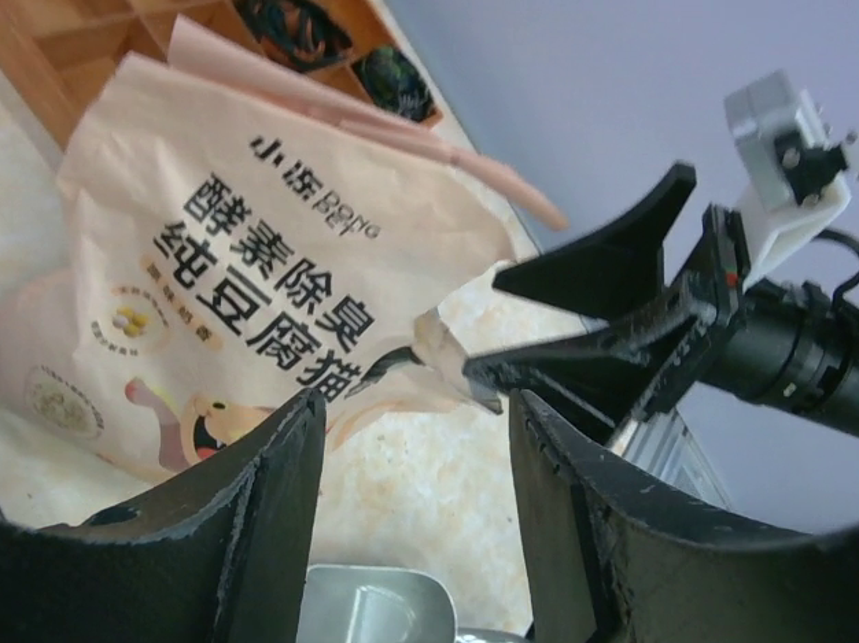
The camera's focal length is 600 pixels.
Query: From the TCP, which is closer: the scoop or the bag at (279,240)?
Result: the bag
